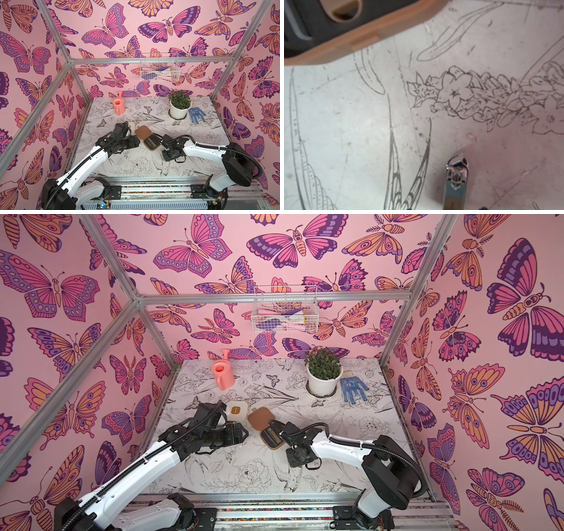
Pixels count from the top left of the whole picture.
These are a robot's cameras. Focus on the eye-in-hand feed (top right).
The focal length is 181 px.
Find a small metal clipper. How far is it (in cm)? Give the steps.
Pixel: (453, 199)
Edges: (444, 195), (465, 197)
Size in the image = √((465 - 444)² + (197 - 195)²) = 21 px
Actual size ≈ 1.2 cm
Distance from the camera = focal length × actual size / size in the image = 181 × 1.2 / 21 = 10.3 cm
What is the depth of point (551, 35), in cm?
8.5
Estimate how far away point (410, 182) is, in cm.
10.9
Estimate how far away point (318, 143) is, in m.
0.107
